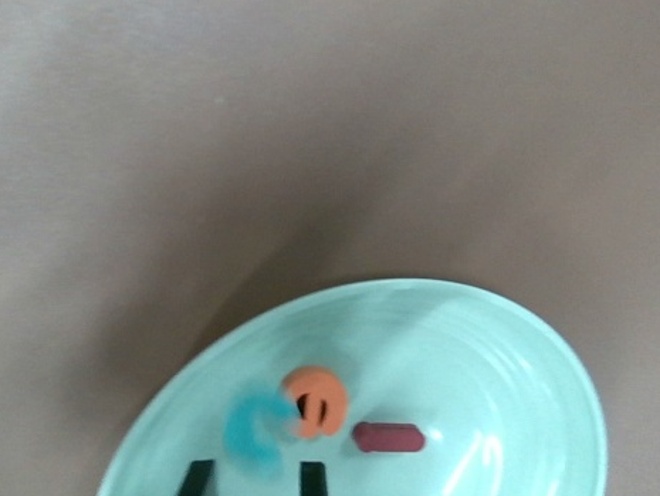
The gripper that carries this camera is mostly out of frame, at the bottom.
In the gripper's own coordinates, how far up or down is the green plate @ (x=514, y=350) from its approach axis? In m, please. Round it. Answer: up by 0.04 m
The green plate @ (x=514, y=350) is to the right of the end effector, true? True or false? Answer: true
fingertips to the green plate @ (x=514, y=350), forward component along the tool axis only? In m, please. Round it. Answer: 0.04 m
